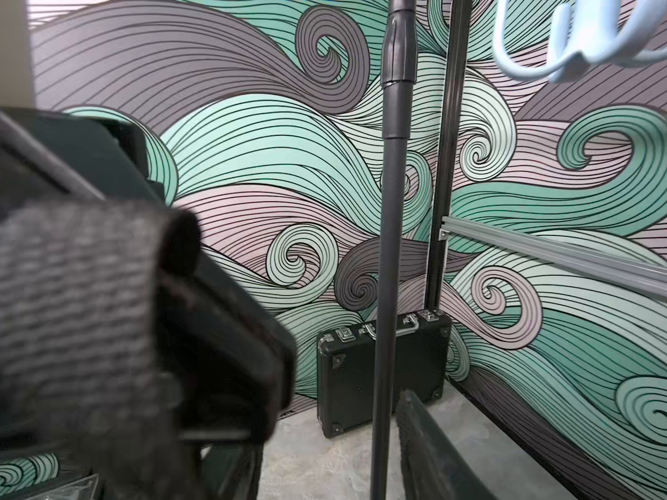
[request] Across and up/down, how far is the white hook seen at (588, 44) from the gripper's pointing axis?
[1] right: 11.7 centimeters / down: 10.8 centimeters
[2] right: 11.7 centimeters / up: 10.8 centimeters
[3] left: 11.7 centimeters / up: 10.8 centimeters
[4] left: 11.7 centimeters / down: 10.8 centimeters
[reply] [2]
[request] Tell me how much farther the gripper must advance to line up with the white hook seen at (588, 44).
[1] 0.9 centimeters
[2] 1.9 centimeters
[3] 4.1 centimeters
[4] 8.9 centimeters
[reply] [4]
